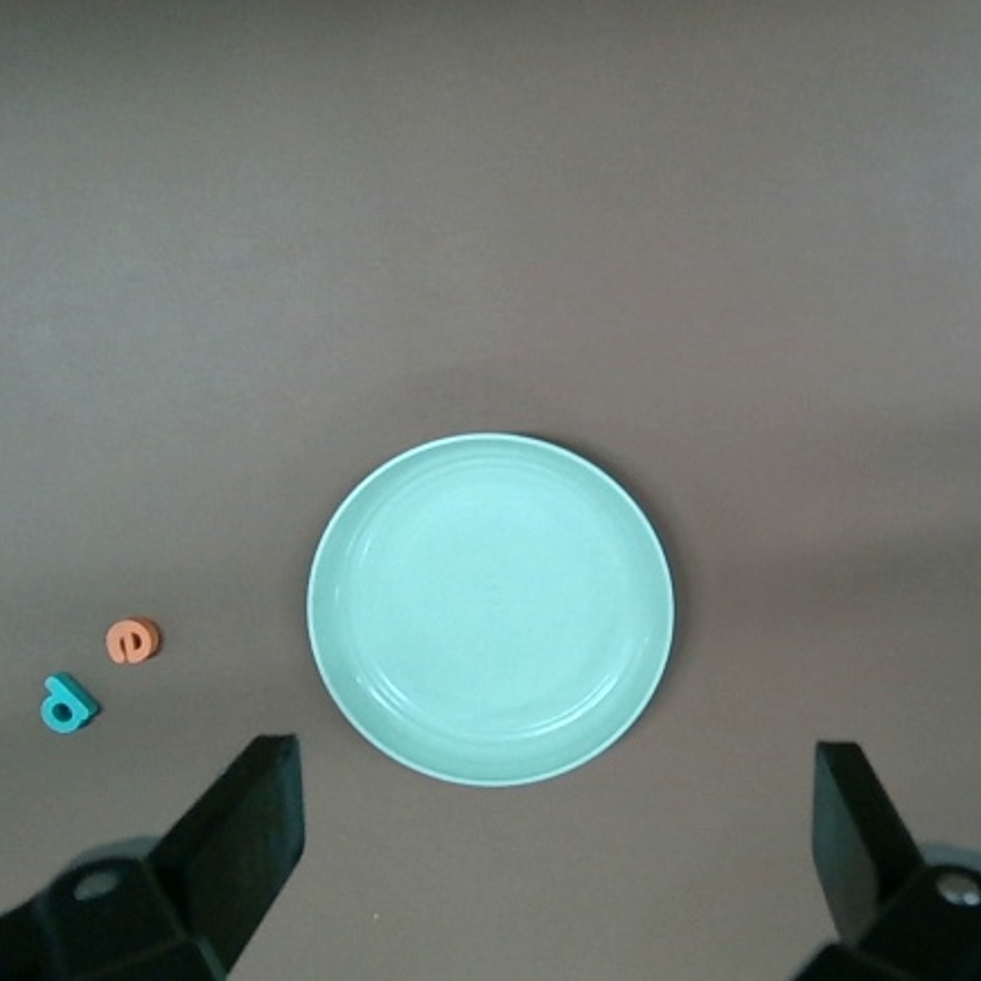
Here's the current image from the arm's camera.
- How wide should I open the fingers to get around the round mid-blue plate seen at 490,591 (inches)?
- 8 inches
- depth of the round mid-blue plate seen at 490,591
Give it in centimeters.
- 49 centimeters
